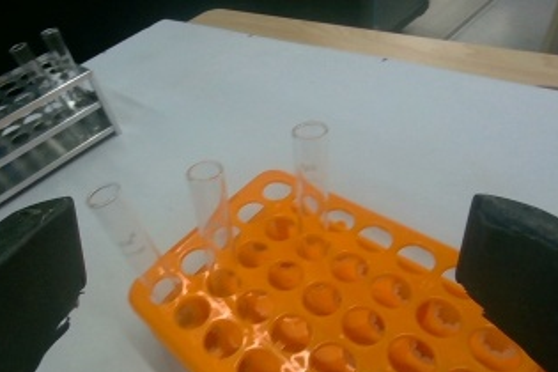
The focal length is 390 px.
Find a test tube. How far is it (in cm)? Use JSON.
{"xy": [312, 130], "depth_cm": 16.3}
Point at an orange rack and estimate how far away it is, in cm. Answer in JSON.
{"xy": [330, 332], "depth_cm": 16.9}
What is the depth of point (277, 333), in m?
0.175
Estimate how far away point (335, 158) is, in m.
0.321
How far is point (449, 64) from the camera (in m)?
0.422
